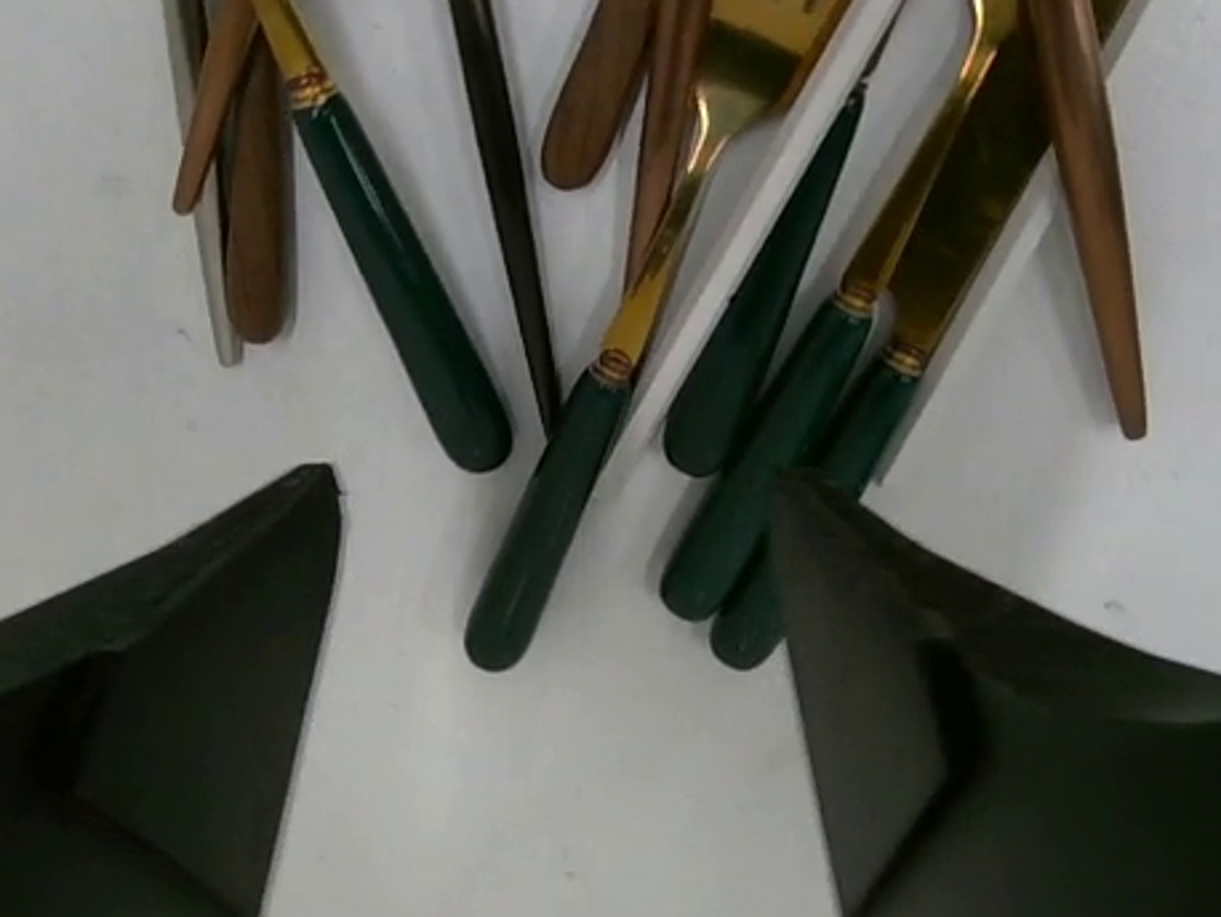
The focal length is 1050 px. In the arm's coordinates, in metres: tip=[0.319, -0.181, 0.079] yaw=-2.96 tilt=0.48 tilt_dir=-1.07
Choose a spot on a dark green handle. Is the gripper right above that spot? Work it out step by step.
Dark green handle: pixel (641, 305)
Going straight down, the gripper lands at: (607, 335)
Error right in the picture ≈ 0.006 m
Error up in the picture ≈ 0.007 m
Picture right, in the arm's axes = (cos(yaw), sin(yaw)) = (cos(-2.96), sin(-2.96)) = (-0.984, -0.181)
Picture up, in the arm's axes = (-sin(yaw), cos(yaw)) = (0.181, -0.984)
Move = error right * picture right + error up * picture up = 0.006 * (-0.984, -0.181) + 0.007 * (0.181, -0.984) = (-0.005, -0.008) m
Target = tip + move = (0.319, -0.181) + (-0.005, -0.008) = (0.314, -0.189) m
Distance to move = sqrt((-0.005)^2 + (-0.008)^2) = 0.009 m
Lined up (within 0.02 m)? 0.009 < 0.02, so yes
